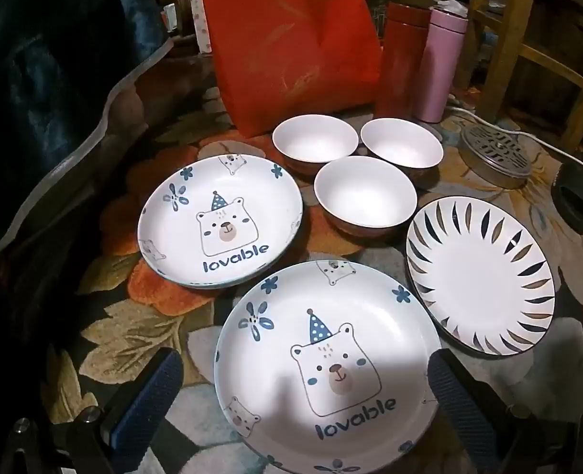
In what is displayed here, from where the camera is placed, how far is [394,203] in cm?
32.1

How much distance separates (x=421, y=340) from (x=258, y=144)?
36.0cm

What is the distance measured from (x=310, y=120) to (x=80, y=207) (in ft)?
1.241

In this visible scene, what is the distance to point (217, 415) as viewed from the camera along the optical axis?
0.220 metres

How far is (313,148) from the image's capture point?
1.324 ft

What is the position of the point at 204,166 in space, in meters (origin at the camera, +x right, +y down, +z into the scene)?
(-0.113, -0.094, 0.369)

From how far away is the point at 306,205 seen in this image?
36.2 cm

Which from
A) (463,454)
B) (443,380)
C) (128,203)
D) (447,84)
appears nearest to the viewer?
(443,380)

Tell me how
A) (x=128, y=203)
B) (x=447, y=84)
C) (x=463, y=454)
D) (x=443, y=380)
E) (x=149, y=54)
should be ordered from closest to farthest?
1. (x=443, y=380)
2. (x=463, y=454)
3. (x=149, y=54)
4. (x=128, y=203)
5. (x=447, y=84)

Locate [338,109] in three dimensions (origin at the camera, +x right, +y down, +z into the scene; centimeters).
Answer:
(7.8, -22.2, 47.4)

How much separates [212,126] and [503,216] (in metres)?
0.480

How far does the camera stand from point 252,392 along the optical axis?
222 mm

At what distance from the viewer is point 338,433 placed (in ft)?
0.657

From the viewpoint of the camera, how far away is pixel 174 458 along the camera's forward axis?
19.3 cm

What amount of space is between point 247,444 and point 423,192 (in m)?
0.363

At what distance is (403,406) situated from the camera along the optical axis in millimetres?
207

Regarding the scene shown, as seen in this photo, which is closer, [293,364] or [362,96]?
[293,364]

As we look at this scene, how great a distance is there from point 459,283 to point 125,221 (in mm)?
430

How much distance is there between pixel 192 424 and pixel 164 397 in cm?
17.8

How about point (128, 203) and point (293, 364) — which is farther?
point (128, 203)

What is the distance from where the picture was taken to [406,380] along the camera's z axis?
0.221m

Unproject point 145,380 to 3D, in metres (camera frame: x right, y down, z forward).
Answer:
(-0.047, 0.044, 0.077)

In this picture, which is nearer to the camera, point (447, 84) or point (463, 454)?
point (463, 454)
